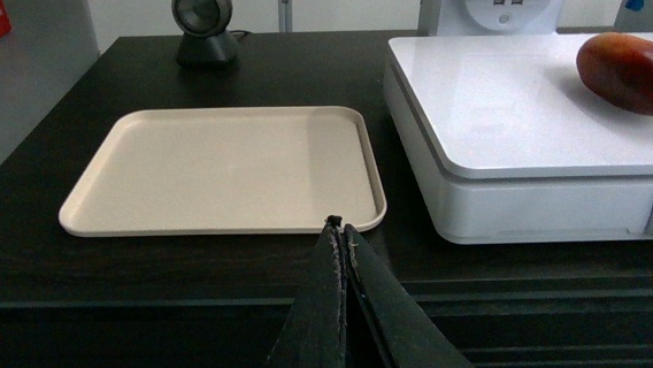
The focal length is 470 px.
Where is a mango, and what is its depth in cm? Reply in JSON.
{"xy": [619, 73], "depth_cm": 39.3}
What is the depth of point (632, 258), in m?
0.378
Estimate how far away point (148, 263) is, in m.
0.391
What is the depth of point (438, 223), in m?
0.378
